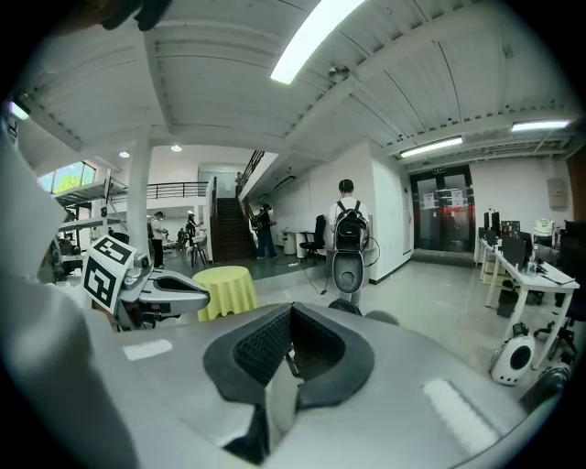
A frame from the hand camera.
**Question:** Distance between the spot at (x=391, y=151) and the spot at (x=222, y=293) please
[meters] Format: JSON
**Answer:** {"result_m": 3.792}

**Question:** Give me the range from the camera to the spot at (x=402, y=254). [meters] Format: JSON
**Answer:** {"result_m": 2.906}

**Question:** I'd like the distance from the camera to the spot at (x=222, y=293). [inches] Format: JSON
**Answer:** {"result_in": 42.3}

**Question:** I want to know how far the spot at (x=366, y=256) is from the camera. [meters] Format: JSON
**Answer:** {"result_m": 2.284}

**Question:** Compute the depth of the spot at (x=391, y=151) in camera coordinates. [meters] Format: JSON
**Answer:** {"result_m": 2.345}

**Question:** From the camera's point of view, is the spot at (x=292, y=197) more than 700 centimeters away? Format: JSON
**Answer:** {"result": false}

